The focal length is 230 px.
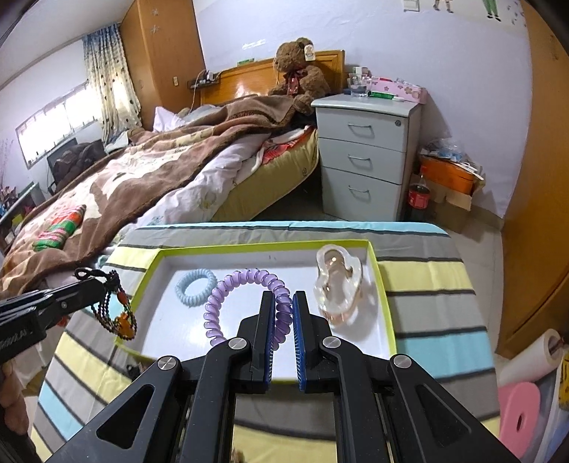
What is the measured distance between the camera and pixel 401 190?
84.9 cm

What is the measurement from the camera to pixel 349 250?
0.259 meters

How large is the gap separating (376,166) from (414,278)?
71.9 cm

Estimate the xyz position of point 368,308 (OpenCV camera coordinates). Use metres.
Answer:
(0.088, 0.079, 0.217)

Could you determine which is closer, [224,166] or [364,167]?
[224,166]

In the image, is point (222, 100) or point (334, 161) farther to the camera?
point (222, 100)

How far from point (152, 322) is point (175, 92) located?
2.152m

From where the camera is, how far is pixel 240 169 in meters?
0.784

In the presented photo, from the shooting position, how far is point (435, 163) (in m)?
0.852

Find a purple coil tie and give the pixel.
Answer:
(246, 285)

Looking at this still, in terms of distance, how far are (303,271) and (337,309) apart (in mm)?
88

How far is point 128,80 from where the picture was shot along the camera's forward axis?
1663mm

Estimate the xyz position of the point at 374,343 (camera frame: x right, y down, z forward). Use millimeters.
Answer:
(86, 105, 187)

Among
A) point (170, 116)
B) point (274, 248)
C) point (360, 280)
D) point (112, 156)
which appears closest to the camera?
point (360, 280)

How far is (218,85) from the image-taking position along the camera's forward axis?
1636mm

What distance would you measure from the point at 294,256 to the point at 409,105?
88.8 centimetres

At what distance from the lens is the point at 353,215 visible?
1064 mm

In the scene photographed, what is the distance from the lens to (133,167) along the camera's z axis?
0.978m
